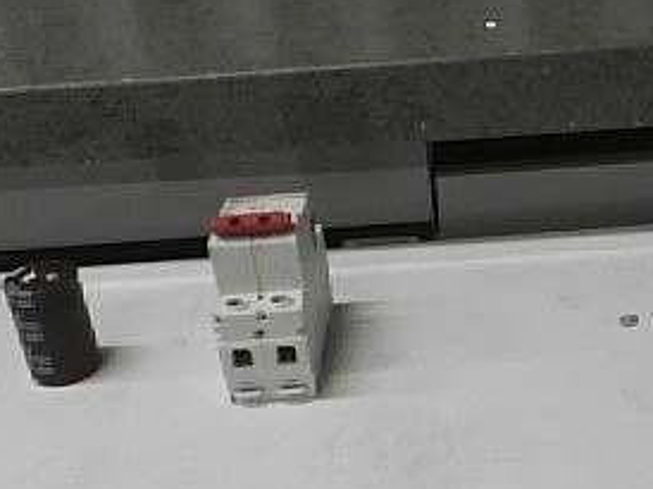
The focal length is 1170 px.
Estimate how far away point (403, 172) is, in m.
0.58
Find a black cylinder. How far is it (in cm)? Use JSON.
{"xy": [46, 296], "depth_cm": 47.8}
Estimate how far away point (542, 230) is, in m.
0.59
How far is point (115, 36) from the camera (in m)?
0.61
